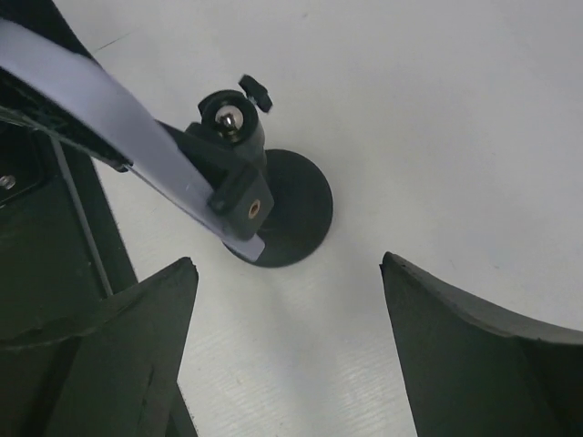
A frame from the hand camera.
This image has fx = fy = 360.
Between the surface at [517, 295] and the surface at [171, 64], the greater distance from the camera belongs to the surface at [171, 64].
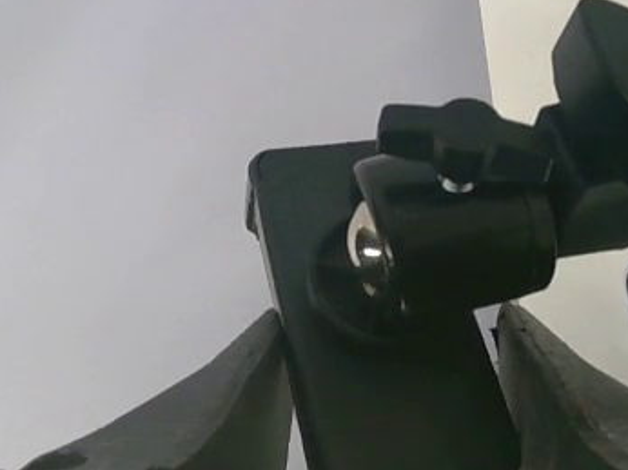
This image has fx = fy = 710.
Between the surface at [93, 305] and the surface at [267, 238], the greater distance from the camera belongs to the surface at [93, 305].
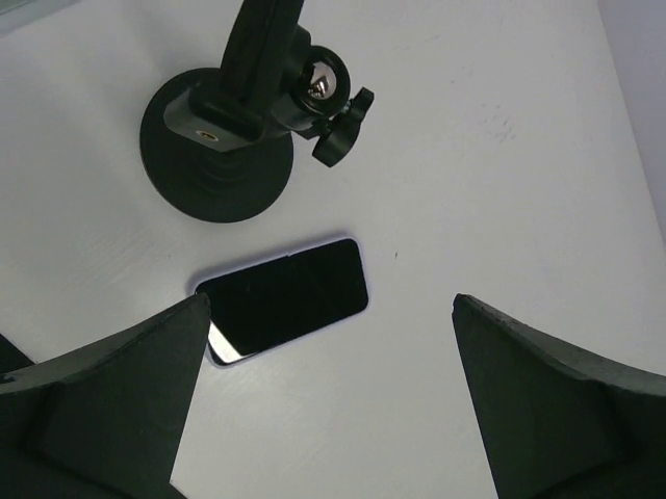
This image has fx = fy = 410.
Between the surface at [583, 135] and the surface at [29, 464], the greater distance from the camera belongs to the surface at [583, 135].
